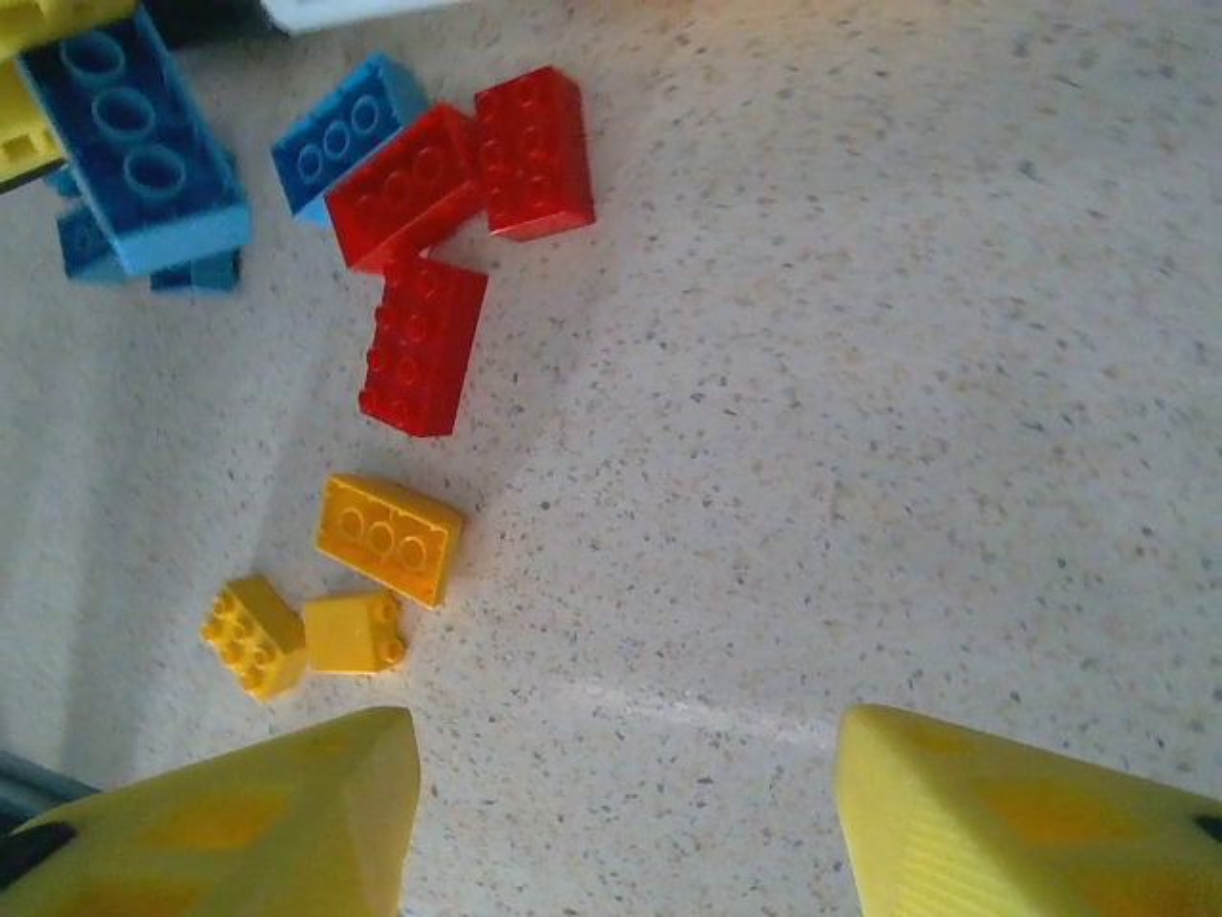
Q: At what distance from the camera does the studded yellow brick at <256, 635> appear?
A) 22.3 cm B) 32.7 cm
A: B)
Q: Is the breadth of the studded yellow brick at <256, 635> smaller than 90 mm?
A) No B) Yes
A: B)
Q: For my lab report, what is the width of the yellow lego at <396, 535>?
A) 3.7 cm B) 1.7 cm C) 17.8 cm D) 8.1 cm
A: A)
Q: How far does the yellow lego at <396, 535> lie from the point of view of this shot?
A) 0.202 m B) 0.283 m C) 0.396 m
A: B)
